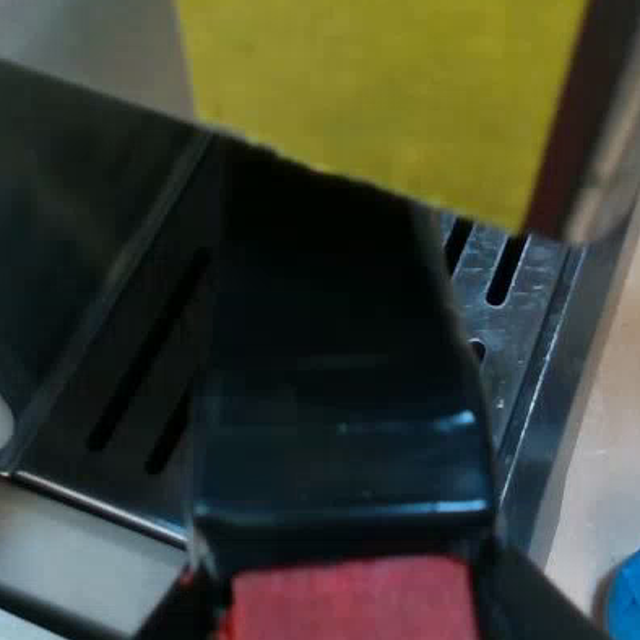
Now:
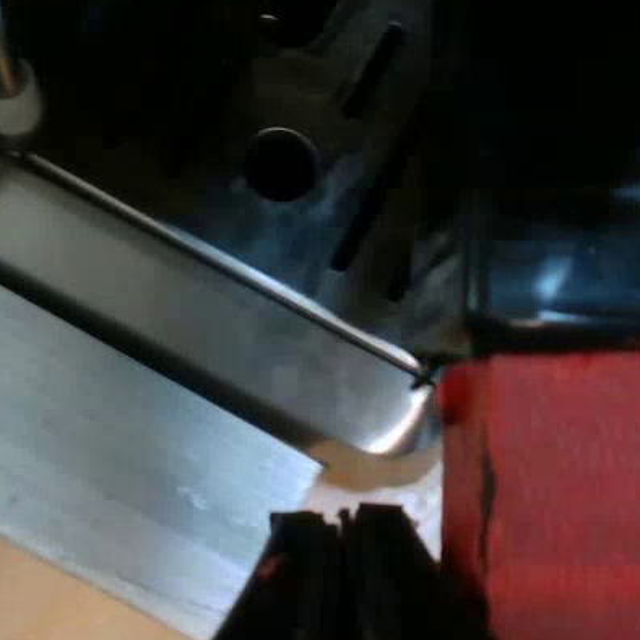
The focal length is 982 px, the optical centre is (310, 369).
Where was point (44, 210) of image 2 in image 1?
[37, 524]
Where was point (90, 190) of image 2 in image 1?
[80, 499]
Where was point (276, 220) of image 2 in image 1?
hidden
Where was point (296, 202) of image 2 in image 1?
hidden
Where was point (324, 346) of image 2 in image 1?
hidden
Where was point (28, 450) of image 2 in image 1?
out of view
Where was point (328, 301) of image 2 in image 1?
hidden
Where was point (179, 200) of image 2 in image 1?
[168, 496]
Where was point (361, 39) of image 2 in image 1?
hidden
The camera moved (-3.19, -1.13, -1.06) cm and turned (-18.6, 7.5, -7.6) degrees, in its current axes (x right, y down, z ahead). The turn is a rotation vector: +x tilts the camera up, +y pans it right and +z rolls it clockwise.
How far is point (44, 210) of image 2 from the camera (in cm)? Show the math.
In image 1: (37, 524)
Lens distortion: small
Corrected for the turn = (37, 524) rotated by (18.6, -7.5, 7.6) degrees = (-109, 154)
Disparity in x = -109 - 44 = -153 px
Pixels from centre = -109 - 310 = -419 px
Depth = (focal length * move right - pixels from centre * move ahead) / disparity = (982 * (-3.19) - (-419) * (-1.06)) / (-153) = (-3132.58 - 444.14) / (-153) = -3576.72 / (-153) = 23.4 cm
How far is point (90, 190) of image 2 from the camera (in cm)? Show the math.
In image 1: (80, 499)
Lens distortion: small
Corrected for the turn = (80, 499) rotated by (18.6, -7.5, 7.6) degrees = (-61, 133)
Disparity in x = -61 - 90 = -151 px
Pixels from centre = -61 - 310 = -371 px
Depth = (focal length * move right - pixels from centre * move ahead) / disparity = (982 * (-3.19) - (-371) * (-1.06)) / (-151) = (-3132.58 - 393.26) / (-151) = -3525.84 / (-151) = 23.3 cm
